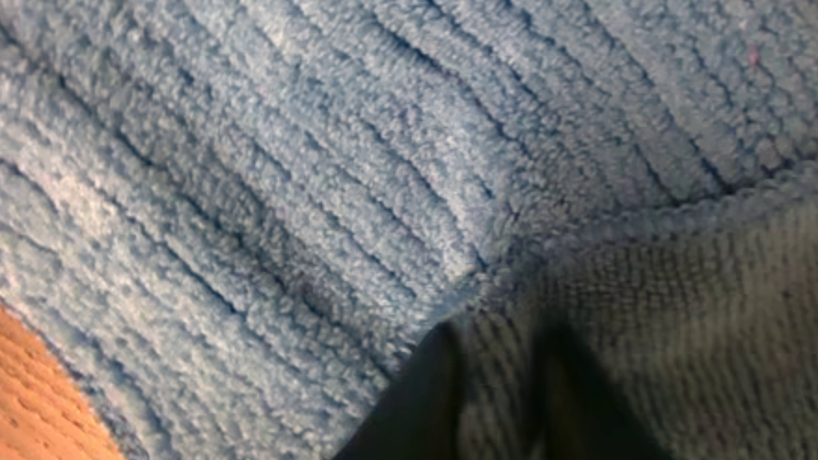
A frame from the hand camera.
Along the approach axis only, how far from the fingertips to the cloth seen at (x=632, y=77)?
Estimated 1.4 cm.
What's the sideways correction so the jaws line up with the cloth?
Should be 2.1 cm right.
My hand camera: how far up or down to the cloth from my aim?
Moving 4.4 cm up aligns it.
